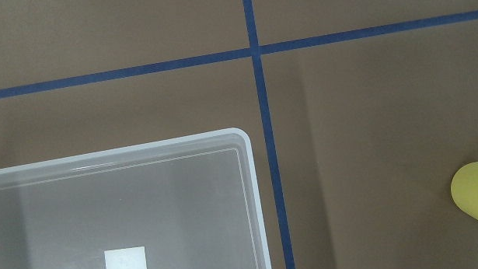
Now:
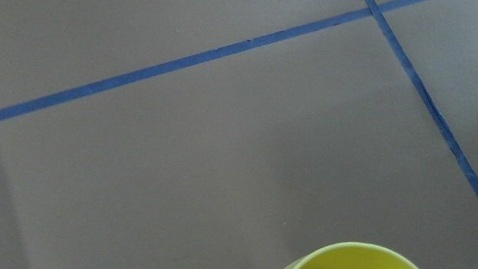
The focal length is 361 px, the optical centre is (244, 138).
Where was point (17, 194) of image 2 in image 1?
[312, 103]
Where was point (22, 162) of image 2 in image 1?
[316, 81]
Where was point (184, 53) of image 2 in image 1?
[438, 13]
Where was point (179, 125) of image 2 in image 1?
[425, 72]
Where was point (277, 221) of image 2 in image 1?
out of view
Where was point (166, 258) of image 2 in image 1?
[402, 164]
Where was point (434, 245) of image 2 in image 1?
out of view
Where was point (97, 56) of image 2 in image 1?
[372, 6]
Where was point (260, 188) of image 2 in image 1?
[475, 130]
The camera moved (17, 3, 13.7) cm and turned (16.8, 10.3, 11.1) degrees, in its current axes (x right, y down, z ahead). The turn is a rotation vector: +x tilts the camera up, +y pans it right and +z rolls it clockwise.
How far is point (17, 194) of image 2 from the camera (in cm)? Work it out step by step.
Same point in image 1: (312, 103)
Lens distortion: small
Without the rotation = (312, 103) rotated by (-16.8, -10.3, -11.1) degrees = (249, 203)
Parallax in x = 249 - 17 = 232 px
Pixels from centre = 249 - 244 = 5 px
Depth = (focal length * move right - pixels from centre * move ahead) / parallax = (361 * 17 - 5 * 13.7) / 232 = (6137 - 68.5) / 232 = 6068.5 / 232 = 26.2 cm
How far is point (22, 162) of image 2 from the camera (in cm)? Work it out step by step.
Same point in image 1: (316, 81)
Lens distortion: small
Without the rotation = (316, 81) rotated by (-16.8, -10.3, -11.1) degrees = (248, 181)
Parallax in x = 248 - 22 = 226 px
Pixels from centre = 248 - 244 = 4 px
Depth = (focal length * move right - pixels from centre * move ahead) / parallax = (361 * 17 - 4 * 13.7) / 226 = (6137 - 54.8) / 226 = 6082.2 / 226 = 26.9 cm
